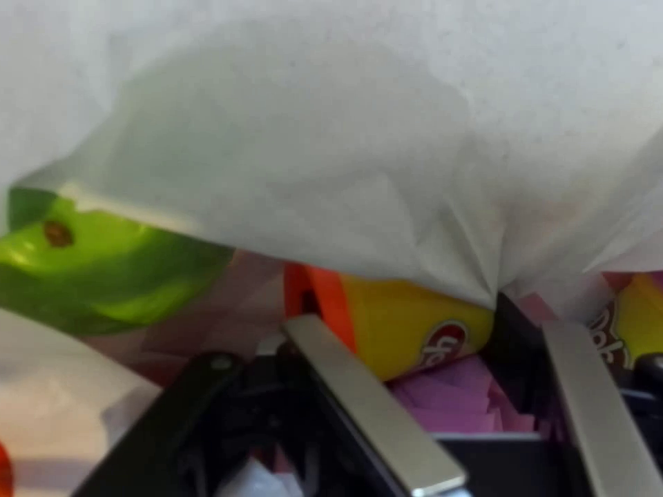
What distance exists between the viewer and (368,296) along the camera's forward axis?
0.472ft

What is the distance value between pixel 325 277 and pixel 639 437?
0.081 m

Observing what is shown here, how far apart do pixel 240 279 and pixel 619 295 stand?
14.4 cm

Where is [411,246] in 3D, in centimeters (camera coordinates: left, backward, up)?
(-2.1, -13.5, 0.0)

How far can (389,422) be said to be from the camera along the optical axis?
88 millimetres

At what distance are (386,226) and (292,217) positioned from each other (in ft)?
0.081

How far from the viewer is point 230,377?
10.6 centimetres

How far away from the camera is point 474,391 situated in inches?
6.38

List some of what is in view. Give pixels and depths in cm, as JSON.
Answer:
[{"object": "yellow cylindrical plastic tub", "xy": [400, 310], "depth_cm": 14.6}]

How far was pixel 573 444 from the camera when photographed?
91mm

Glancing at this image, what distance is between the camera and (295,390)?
11.1 cm

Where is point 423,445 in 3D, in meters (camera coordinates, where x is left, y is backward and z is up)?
(-0.015, -0.081, -0.031)

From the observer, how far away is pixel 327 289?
143 millimetres

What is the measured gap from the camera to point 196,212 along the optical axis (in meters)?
0.122

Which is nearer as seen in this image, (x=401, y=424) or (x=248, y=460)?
(x=401, y=424)

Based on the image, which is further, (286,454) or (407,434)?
(286,454)

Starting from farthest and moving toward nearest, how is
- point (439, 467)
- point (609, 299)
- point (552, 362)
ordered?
point (609, 299) > point (552, 362) > point (439, 467)

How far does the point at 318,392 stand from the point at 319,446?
0.47 inches
